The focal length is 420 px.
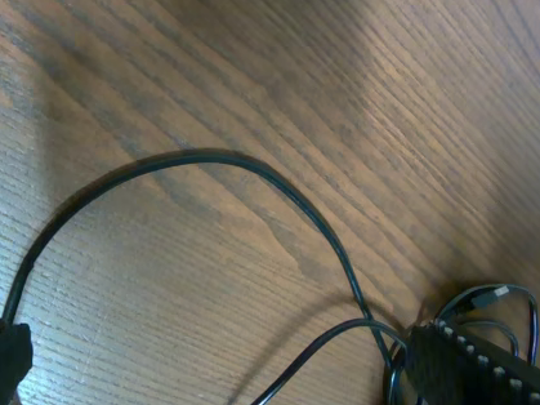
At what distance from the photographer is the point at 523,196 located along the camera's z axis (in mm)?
312

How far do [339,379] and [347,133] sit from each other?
0.151 meters

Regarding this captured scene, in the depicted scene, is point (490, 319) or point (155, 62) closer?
point (155, 62)

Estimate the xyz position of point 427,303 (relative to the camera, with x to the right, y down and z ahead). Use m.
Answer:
(0.102, 0.066, 0.288)

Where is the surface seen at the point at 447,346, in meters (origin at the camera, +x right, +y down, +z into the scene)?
(0.037, 0.030, 0.092)

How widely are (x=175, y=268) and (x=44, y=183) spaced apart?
7.2cm

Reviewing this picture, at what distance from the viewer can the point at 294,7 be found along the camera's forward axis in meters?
0.205

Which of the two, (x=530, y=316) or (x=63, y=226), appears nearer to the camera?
(x=63, y=226)

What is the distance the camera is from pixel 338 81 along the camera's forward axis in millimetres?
224

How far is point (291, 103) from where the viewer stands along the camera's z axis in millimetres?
214

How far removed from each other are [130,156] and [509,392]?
0.157m

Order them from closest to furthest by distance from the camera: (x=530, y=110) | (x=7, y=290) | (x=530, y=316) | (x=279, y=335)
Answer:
1. (x=7, y=290)
2. (x=279, y=335)
3. (x=530, y=110)
4. (x=530, y=316)

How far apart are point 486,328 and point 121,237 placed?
272 mm

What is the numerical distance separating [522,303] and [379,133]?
0.639ft

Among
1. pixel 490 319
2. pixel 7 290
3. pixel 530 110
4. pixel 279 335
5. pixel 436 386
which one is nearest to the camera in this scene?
pixel 436 386

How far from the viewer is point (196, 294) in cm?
21.0

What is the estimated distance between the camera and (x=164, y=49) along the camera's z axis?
0.180m

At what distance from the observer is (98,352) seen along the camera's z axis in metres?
0.192

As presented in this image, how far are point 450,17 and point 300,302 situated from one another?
7.27 inches

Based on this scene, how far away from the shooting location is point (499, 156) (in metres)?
0.292

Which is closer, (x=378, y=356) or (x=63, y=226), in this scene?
(x=63, y=226)

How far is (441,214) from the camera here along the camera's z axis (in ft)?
0.914

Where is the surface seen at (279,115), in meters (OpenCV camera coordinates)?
(0.004, -0.044, 0.212)
